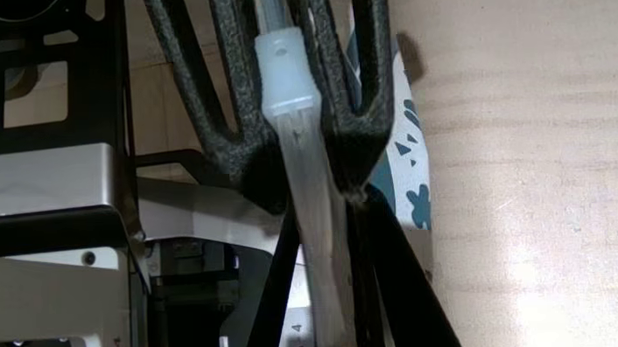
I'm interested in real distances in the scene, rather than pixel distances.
Prompt: Can you measure point (538,119) to point (190,197)?
Response: They're about 63.7 centimetres apart.

Prompt: Tell me the distance from the viewpoint to point (538,119).
Response: Somewhere near 24.5 centimetres.

Prompt: Estimate the true distance between point (529,159) and point (575,322).
Response: About 6.8 centimetres apart.

Prompt: What is the depth value of point (190,197)?
Response: The depth is 81.8 centimetres.

Prompt: Which one is more distant from the lens: point (529,159) or point (106,335)?
Response: It would be point (106,335).

Prompt: Depth to point (575,322), please.
Response: The camera is 22.2 centimetres from point (575,322).

Prompt: Depth to point (60,141), please.
Response: Its depth is about 46.3 centimetres.

Prompt: Let me know the depth of point (526,240).
Response: Around 23.3 centimetres.

